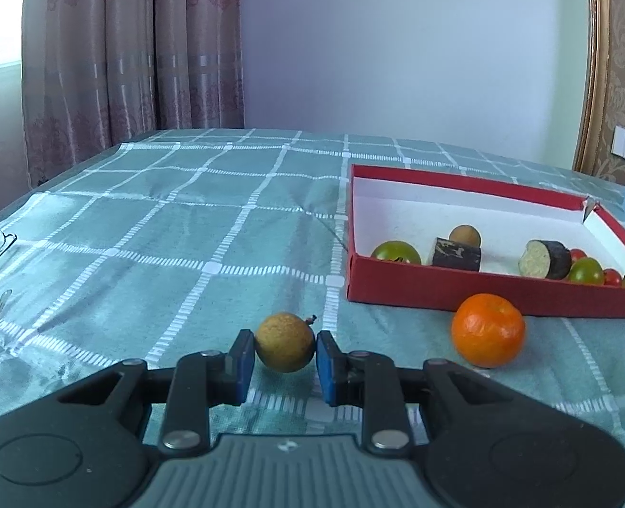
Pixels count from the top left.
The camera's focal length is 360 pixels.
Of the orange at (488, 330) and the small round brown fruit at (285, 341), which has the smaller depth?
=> the small round brown fruit
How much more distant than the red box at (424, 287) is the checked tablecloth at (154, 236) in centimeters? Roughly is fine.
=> 8 centimeters
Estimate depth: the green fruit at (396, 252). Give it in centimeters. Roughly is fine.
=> 22 centimeters
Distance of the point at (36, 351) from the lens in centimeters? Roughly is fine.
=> 15 centimeters
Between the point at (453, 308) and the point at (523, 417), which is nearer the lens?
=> the point at (523, 417)
